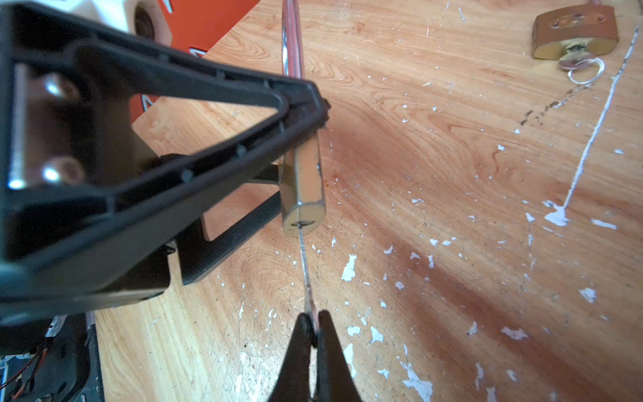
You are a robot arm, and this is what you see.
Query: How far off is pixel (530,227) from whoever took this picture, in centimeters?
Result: 15.0 centimeters.
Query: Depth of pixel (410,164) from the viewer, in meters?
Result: 0.199 meters.
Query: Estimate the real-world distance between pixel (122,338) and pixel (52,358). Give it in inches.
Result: 3.3 inches.
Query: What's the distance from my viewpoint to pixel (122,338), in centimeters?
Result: 22.5 centimeters.
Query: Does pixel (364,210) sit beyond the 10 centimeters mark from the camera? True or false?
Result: True.
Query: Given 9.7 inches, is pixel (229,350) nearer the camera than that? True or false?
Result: True.
